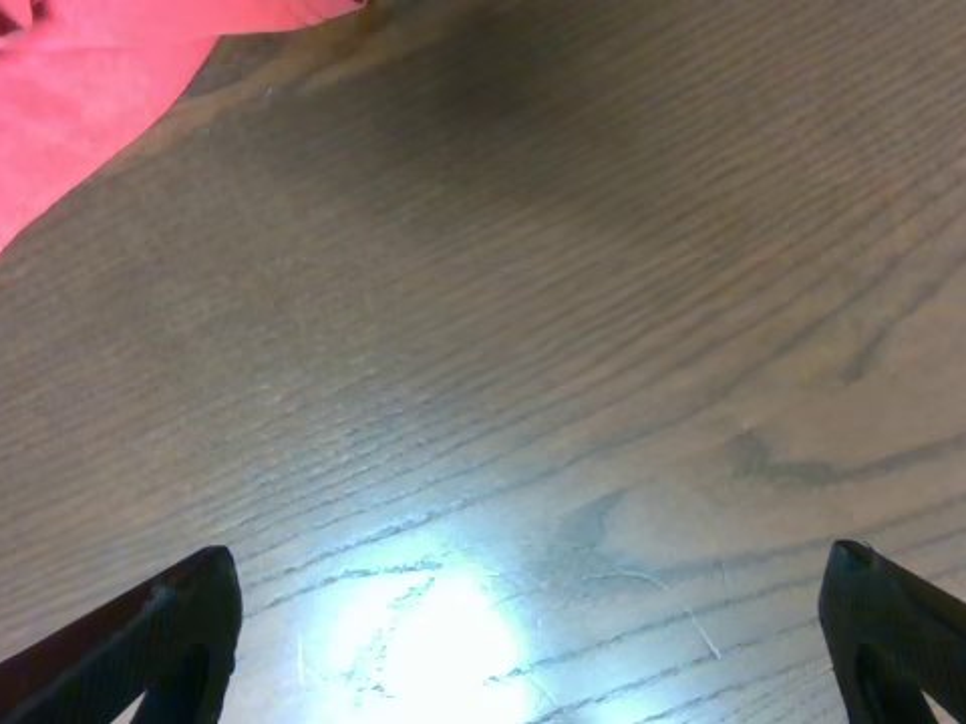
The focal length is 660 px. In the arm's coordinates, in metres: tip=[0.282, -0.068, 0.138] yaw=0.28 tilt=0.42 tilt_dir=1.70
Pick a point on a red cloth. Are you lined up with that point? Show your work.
Red cloth: at (33, 83)
Going straight down, the gripper lands at: (500, 446)
Gap right in the image ≈ -0.165 m
Gap up in the image ≈ 0.129 m
Image right, in the arm's axes = (cos(yaw), sin(yaw)) = (cos(0.28), sin(0.28)) = (0.961, 0.276)
Image up, in the arm's axes = (-sin(yaw), cos(yaw)) = (-0.276, 0.961)
Move = gap right × image right + gap up × image up = -0.165 × (0.961, 0.276) + 0.129 × (-0.276, 0.961) = (-0.194, 0.078) m
Target = tip + move = (0.282, -0.068) + (-0.194, 0.078) = (0.088, 0.010) m
Distance to move = √((-0.194)² + 0.078²) = 0.209 m
Lined up (within 0.02 m)? 0.209 ≥ 0.02, so no
